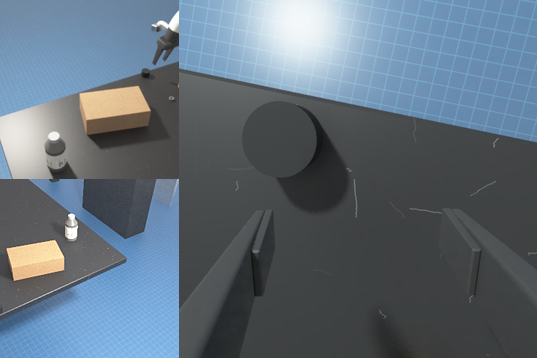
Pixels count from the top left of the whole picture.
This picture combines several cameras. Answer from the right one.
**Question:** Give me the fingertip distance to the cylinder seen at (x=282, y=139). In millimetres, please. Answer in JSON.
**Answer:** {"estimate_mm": 61}

